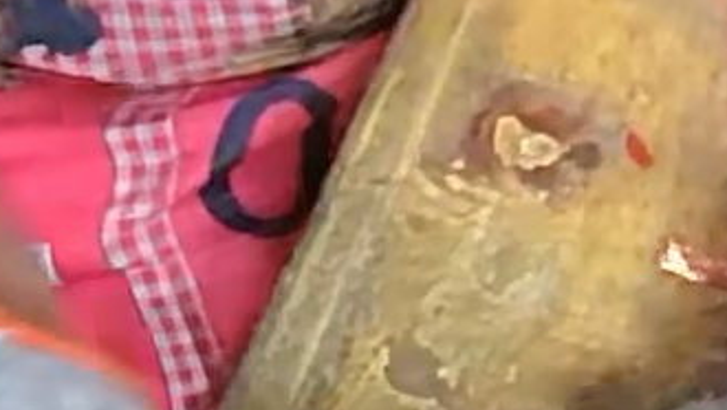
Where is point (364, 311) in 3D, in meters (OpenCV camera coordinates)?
(0.000, 0.026, 0.321)

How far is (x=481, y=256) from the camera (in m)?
0.321

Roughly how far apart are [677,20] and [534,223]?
0.065m

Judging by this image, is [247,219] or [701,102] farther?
[247,219]

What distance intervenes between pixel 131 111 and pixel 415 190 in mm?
121

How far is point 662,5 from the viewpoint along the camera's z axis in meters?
0.330

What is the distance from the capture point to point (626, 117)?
0.326 metres

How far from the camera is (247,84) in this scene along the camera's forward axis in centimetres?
40.1

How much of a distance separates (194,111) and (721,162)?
0.539 ft

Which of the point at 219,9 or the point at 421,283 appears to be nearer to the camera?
the point at 421,283

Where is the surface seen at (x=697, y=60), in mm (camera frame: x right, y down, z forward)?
(84, -37, 325)

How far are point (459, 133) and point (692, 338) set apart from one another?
7.7cm

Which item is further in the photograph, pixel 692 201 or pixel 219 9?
pixel 219 9

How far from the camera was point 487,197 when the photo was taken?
32.4 centimetres

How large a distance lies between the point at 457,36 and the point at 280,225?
11.6 centimetres

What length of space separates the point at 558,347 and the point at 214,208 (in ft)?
0.473

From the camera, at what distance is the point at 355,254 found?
0.325 m

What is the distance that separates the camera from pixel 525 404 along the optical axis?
1.026 feet

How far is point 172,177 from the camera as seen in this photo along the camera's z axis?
1.339 ft

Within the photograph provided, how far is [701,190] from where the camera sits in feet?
1.045

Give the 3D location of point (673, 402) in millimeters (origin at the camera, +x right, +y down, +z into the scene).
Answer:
(74, 47, 307)
